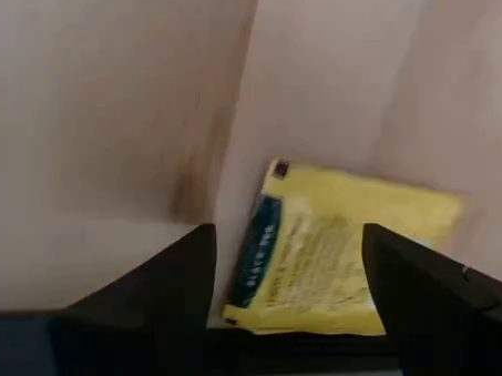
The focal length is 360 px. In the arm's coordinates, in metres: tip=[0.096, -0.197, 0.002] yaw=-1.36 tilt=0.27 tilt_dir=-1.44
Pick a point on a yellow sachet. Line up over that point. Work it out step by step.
Yellow sachet: pixel (338, 266)
Spot straight below the gripper: (282, 228)
Error right in the picture: about 0.022 m
Error up in the picture: about -0.019 m
Picture right, in the arm's axes = (cos(yaw), sin(yaw)) = (cos(-1.36), sin(-1.36)) = (0.209, -0.978)
Picture up, in the arm's axes = (-sin(yaw), cos(yaw)) = (0.978, 0.209)
Move = error right * picture right + error up * picture up = 0.022 * (0.209, -0.978) + (-0.019) * (0.978, 0.209) = (-0.014, -0.025) m
Goal = tip + move = (0.096, -0.197) + (-0.014, -0.025) = (0.082, -0.222) m
Distance to move = sqrt((-0.014)^2 + (-0.025)^2) = 0.029 m
Lined up already (within 0.02 m)? 0.029 >= 0.02, so no
